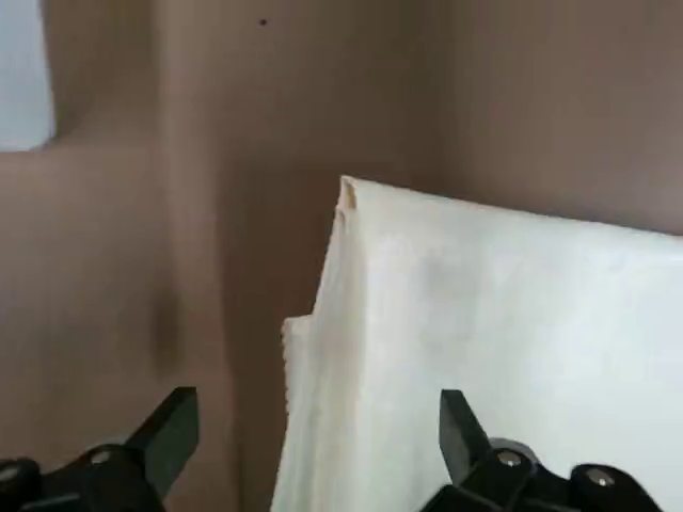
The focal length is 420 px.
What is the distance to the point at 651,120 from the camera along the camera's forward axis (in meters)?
0.284

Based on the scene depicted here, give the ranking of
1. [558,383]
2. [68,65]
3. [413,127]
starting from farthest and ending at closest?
[558,383] → [413,127] → [68,65]

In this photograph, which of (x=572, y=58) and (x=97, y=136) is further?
(x=572, y=58)

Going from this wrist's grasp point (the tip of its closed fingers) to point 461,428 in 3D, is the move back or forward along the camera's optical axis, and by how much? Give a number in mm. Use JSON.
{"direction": "back", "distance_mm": 44}

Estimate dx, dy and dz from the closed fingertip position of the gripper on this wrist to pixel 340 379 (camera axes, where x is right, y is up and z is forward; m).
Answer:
(0.007, -0.007, 0.048)

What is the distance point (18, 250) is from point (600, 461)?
1.113 ft

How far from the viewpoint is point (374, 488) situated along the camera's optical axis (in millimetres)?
212

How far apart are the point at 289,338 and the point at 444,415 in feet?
0.316

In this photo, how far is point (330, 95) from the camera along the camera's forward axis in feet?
0.670

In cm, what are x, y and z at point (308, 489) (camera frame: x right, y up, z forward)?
(-1.7, -11.2, 20.3)

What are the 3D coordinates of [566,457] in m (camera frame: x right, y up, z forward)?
(0.139, -0.122, 0.256)

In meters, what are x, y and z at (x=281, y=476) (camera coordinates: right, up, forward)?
(-0.030, -0.104, 0.200)

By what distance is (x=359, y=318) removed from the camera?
0.672 ft

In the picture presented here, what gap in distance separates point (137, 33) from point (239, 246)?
98 millimetres

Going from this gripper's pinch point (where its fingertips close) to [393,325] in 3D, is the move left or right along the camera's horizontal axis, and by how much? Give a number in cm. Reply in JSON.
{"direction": "right", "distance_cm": 3.4}

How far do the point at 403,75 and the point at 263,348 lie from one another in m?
0.158

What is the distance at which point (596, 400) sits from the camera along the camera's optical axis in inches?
10.25

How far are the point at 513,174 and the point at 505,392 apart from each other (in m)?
0.129

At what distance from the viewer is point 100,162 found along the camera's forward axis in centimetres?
17.0

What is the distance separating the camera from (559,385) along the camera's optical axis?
250 mm

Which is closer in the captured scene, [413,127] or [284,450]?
[284,450]

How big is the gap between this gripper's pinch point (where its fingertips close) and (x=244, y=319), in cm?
6.2

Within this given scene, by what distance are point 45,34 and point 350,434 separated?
215 millimetres

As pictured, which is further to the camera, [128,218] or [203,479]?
[203,479]

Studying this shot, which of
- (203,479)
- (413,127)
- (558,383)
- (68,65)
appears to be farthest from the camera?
(558,383)

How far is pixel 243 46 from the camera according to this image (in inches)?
7.37

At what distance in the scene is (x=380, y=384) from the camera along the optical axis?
0.688ft
